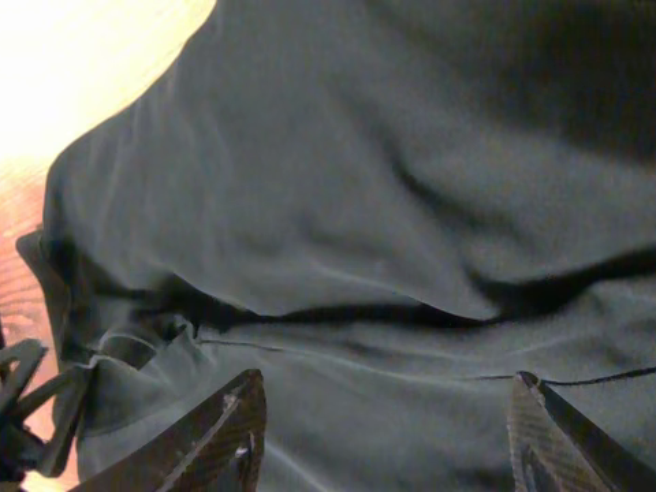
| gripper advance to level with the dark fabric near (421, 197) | 112 millimeters. |
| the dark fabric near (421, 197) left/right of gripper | Right. |
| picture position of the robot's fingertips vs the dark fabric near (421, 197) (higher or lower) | Lower. |
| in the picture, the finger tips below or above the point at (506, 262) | Below. |
